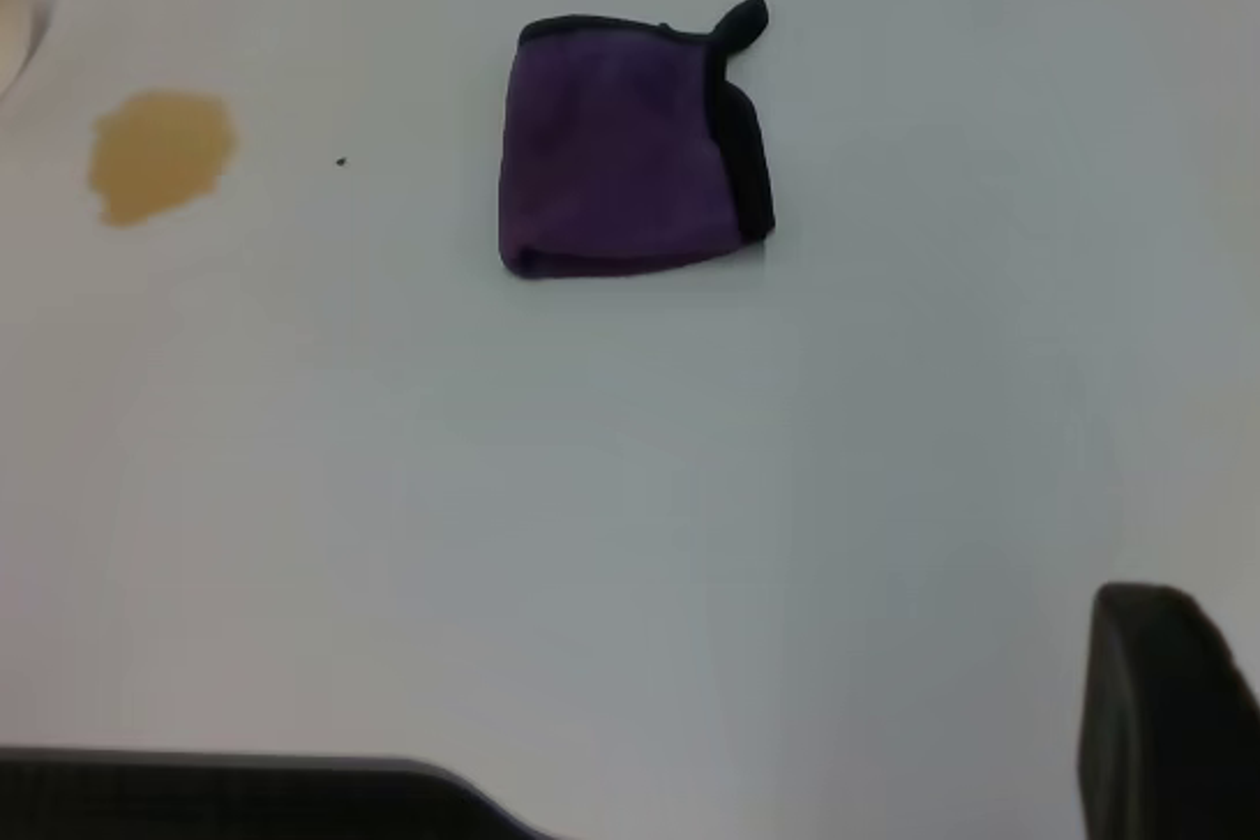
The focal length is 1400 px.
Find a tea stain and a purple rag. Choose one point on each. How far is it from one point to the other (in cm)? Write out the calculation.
Tea stain: at (160, 155), depth ≈ 59.4 cm
Purple rag: at (619, 148), depth ≈ 57.6 cm
Difference in the image plane ≈ 19.4 cm
Depth difference = 59.4 - 57.6 = 1.8 cm
Distance = √(difference in the image plane² + depth difference²) = √(19.4² + 1.8²) = 19.5 cm
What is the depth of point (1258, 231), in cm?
57.8
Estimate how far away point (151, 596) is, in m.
0.49
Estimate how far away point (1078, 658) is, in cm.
48.2
